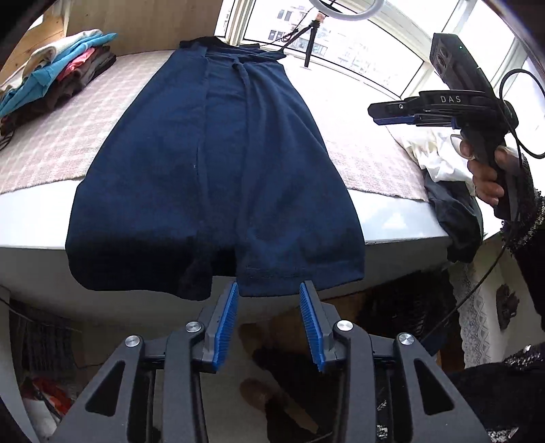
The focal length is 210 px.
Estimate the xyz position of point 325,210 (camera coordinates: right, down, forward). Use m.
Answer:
(0.053, -0.017, 0.197)

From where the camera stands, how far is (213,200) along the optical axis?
0.562 feet

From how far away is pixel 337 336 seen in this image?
7.2 cm

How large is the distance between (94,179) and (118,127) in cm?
8.1

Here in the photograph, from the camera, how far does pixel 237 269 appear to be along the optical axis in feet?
0.52

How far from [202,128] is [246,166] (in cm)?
7.5

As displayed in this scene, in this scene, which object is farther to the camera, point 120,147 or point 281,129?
point 281,129

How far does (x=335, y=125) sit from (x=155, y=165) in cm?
30.4

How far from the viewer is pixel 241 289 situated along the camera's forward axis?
15.5 cm

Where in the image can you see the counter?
[34,218]

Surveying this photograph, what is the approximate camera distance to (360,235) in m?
0.20

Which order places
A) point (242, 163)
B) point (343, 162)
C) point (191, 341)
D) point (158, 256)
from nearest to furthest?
point (191, 341)
point (158, 256)
point (242, 163)
point (343, 162)

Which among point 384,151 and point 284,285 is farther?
point 384,151

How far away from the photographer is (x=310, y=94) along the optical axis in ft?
1.26

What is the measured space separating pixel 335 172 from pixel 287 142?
64 millimetres

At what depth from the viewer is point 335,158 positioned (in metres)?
0.27

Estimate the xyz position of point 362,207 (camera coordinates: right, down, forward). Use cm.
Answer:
(11.4, -2.6, 24.0)

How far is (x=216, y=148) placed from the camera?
20.0cm
